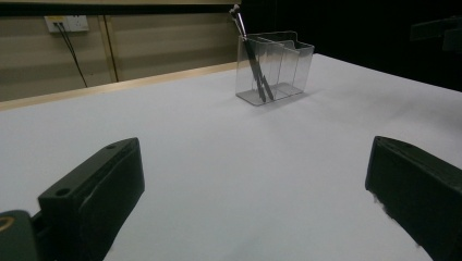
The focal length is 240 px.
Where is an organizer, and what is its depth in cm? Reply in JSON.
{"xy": [275, 57], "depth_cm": 35.3}
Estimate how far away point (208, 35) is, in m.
1.66
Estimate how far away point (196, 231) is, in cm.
18.8
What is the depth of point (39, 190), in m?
0.21
